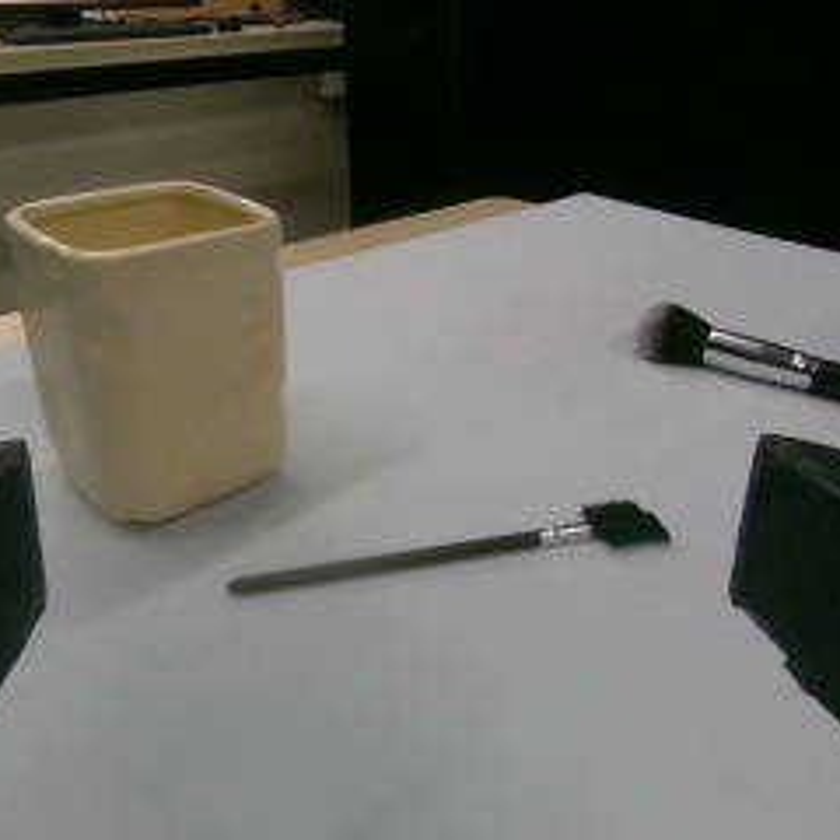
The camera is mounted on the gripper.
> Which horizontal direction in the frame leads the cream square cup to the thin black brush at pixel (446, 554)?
right
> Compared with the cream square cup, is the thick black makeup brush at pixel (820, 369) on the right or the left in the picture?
right
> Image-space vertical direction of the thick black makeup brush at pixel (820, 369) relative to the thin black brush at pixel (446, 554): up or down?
up
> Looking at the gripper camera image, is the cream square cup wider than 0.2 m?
no
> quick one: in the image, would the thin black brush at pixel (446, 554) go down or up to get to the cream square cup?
up
